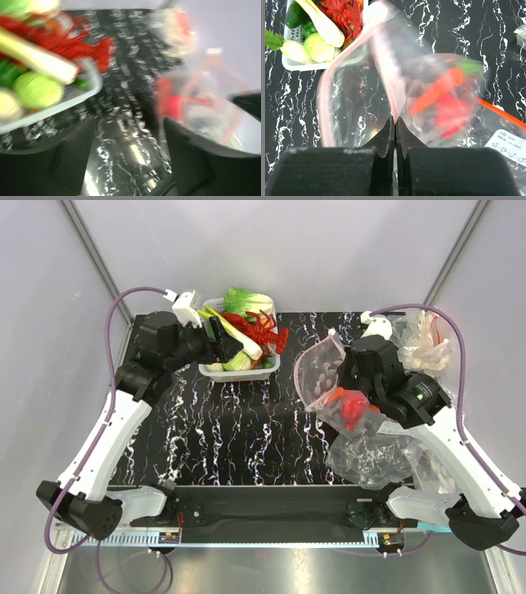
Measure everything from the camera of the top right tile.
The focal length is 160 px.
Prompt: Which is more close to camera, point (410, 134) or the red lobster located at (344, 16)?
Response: Point (410, 134) is closest.

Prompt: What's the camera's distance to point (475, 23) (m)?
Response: It's 0.472m away.

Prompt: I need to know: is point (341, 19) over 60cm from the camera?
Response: Nope.

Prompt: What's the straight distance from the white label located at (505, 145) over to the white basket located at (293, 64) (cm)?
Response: That's roughly 60.2cm.

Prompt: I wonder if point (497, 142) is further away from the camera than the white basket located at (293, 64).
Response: Nope.

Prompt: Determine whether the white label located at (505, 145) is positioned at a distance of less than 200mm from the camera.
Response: Nope.

